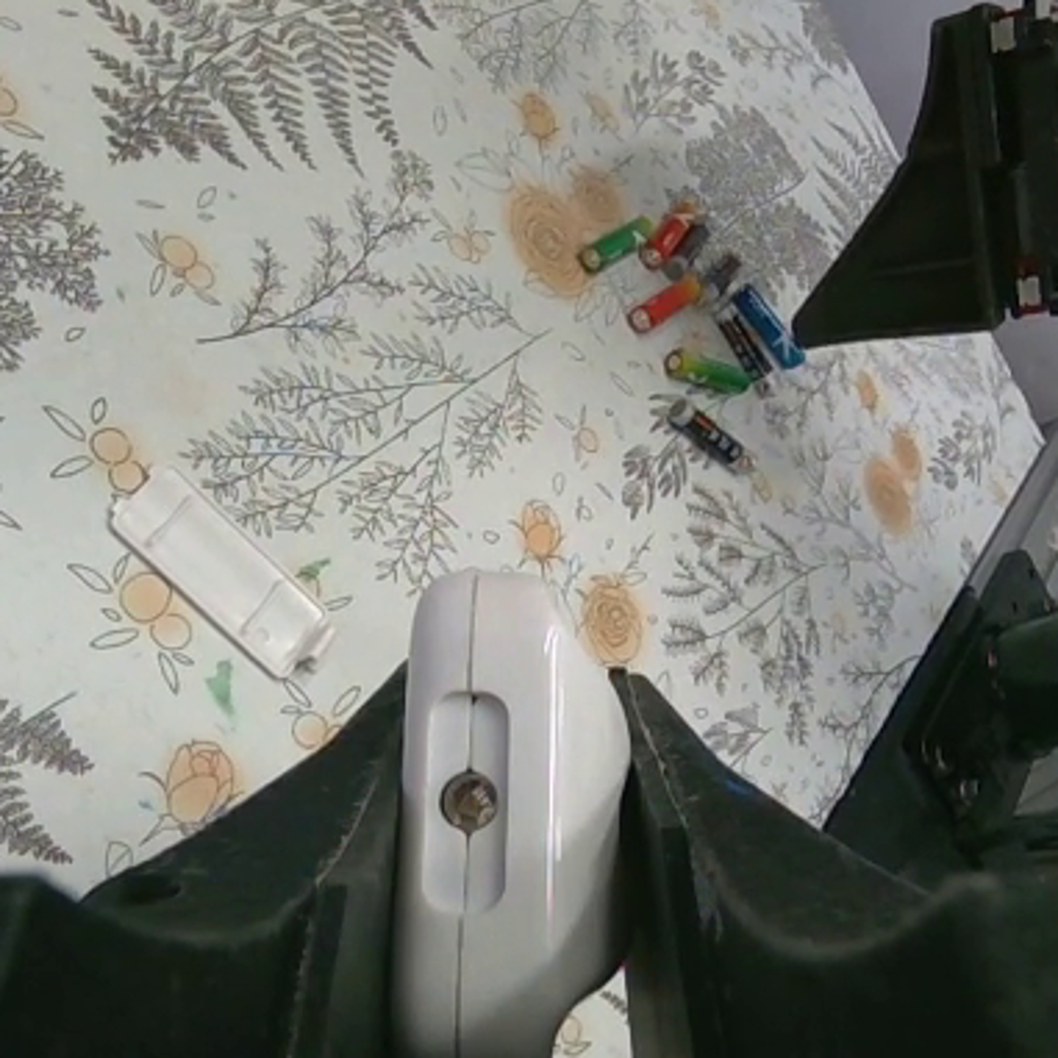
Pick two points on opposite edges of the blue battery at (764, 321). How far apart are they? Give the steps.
Real size ≈ 4.3 cm
Edges: (740, 290), (798, 365)
Size in pixels = √((798 - 740)² + (365 - 290)²) = 95 px
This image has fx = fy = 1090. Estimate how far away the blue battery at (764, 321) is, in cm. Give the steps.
Distance = focal length × real size / size in pixels = 1090 × 4.3 / 95 = 49.3 cm
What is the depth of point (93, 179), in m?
0.271
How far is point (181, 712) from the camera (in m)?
0.247
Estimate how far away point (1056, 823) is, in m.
0.531
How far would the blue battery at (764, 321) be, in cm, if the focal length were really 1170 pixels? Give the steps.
Distance = focal length × real size / size in pixels = 1170 × 4.3 / 95 = 53.0 cm
